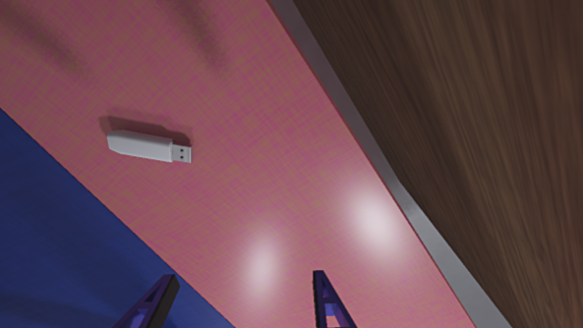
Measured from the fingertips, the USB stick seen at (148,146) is 10.4 cm away.
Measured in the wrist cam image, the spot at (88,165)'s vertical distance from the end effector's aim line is 2.0 cm up.
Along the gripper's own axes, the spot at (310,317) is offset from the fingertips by 4.2 cm to the right, 19.0 cm down and 7.2 cm forward.
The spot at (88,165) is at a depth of 16.3 cm.
